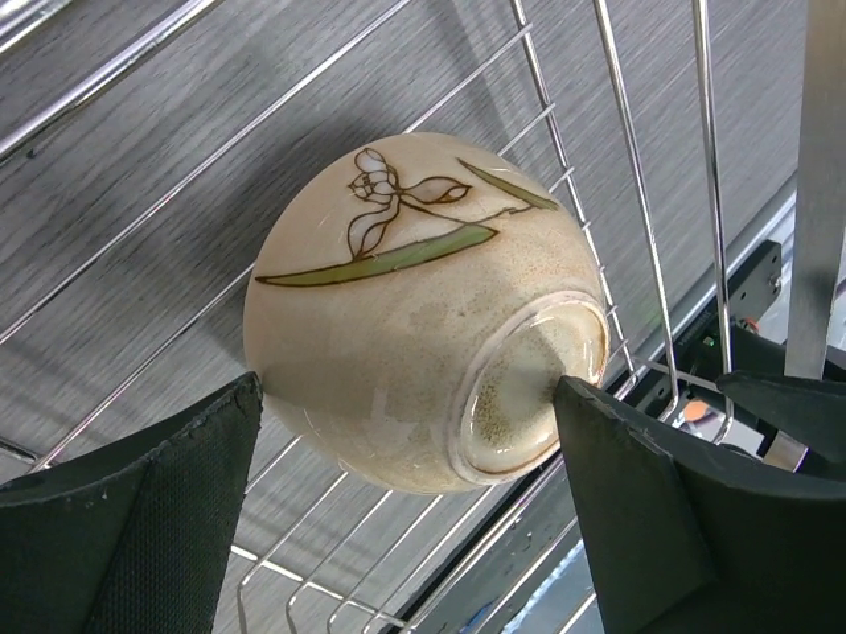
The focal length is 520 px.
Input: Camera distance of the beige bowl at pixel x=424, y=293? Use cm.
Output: 11.7 centimeters
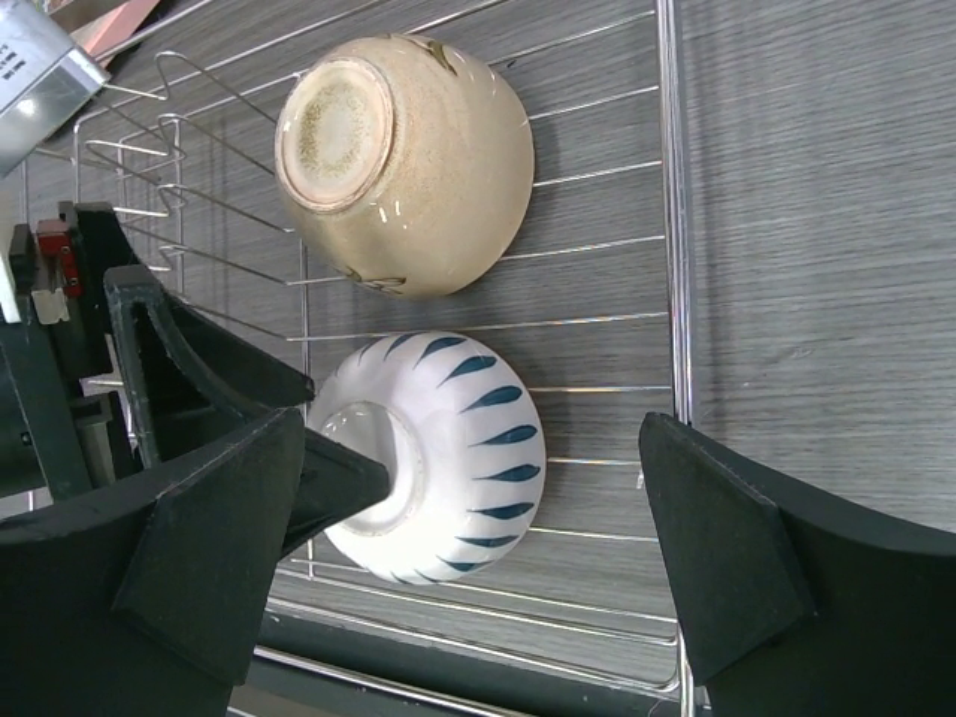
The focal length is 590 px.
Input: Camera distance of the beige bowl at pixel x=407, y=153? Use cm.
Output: 21.1 centimeters
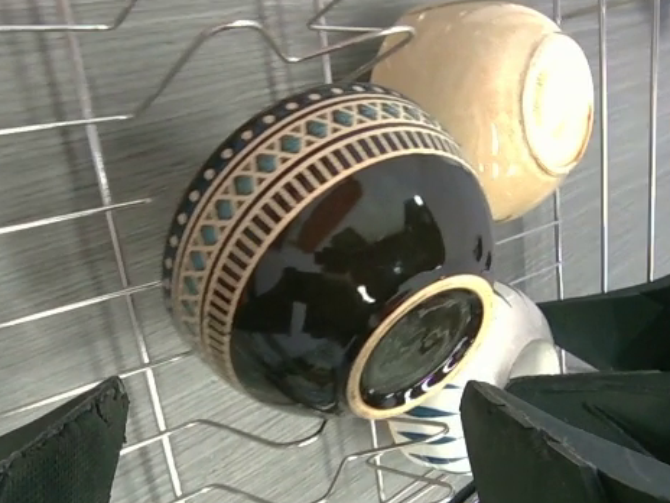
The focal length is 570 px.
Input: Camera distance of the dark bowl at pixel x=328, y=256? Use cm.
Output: 14.3 centimeters
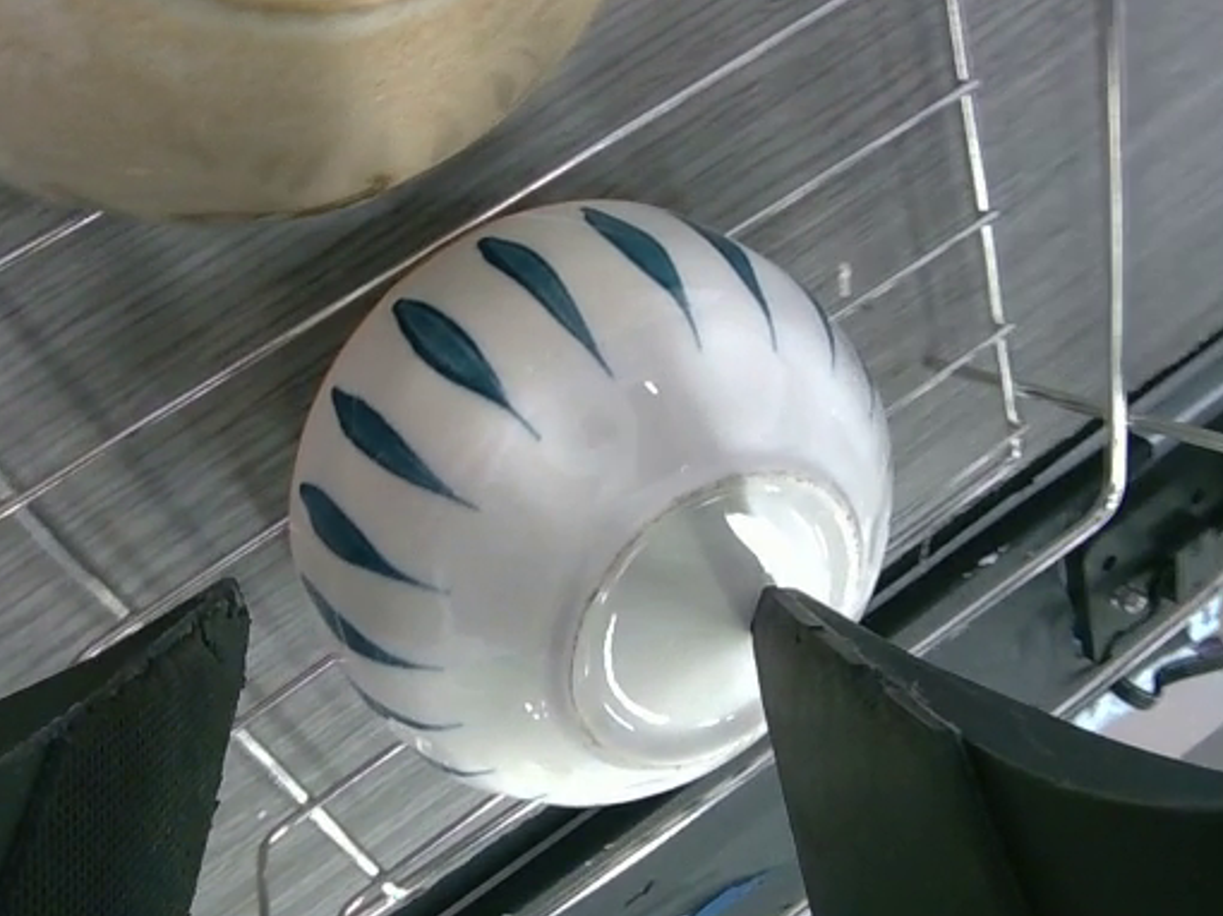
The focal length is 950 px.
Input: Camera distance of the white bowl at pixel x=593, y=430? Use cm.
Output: 12.7 centimeters
